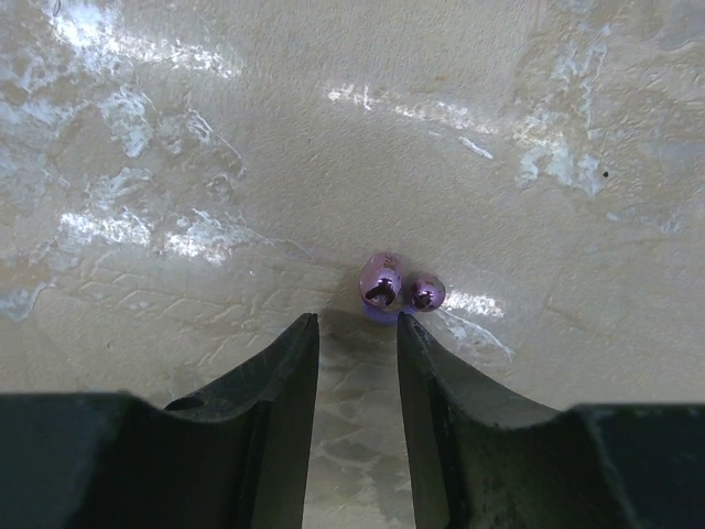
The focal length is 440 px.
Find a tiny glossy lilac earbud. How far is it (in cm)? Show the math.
Location: (426, 291)
Opposite edges: (427, 273), (427, 311)
Apparent size = 311 - 273 = 38 px
True size ≈ 1.3 cm
Depth = focal length × true size / apparent size = 440 × 1.3 / 38 = 15.1 cm
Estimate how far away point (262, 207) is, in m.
0.148
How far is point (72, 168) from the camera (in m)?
0.144
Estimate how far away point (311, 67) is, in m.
0.136
